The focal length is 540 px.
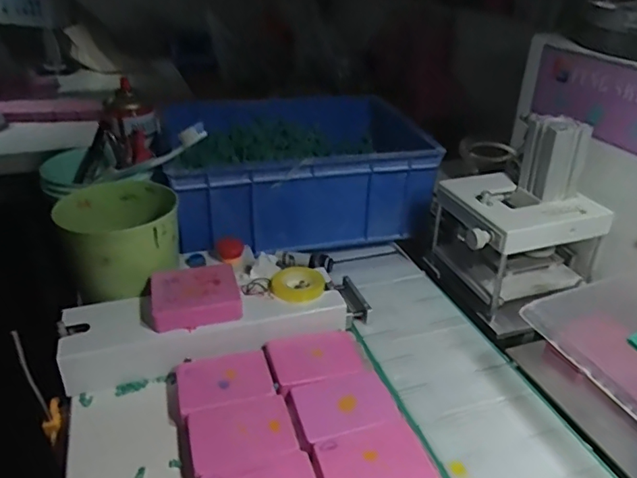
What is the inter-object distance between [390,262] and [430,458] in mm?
293

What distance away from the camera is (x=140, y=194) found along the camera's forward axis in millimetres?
578

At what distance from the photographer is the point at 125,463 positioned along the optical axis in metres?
0.397

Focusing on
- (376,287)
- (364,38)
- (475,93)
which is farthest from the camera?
(364,38)

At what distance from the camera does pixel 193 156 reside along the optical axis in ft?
2.504

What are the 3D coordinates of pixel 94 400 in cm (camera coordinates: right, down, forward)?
(-19.2, 13.8, 46.3)

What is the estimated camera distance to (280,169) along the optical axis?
2.009 feet

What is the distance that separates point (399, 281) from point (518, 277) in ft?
0.421

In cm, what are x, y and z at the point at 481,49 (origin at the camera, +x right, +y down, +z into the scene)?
(34.4, -39.9, 113.6)

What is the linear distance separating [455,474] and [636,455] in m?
0.150

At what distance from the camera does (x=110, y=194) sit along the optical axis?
574 mm

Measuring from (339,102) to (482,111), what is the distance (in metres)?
0.363

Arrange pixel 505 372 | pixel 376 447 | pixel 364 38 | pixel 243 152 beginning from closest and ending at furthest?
1. pixel 376 447
2. pixel 505 372
3. pixel 243 152
4. pixel 364 38

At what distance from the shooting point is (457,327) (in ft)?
1.793

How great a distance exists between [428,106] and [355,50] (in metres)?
0.479

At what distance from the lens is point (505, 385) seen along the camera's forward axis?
47.5 centimetres

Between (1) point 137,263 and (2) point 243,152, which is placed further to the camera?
(2) point 243,152

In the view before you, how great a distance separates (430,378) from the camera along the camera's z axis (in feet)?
1.589

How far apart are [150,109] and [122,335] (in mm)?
363

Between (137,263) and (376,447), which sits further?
(137,263)

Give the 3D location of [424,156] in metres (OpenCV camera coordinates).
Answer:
(0.130, -0.101, 0.665)

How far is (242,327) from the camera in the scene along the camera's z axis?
1.605 ft

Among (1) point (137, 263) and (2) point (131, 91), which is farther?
(2) point (131, 91)
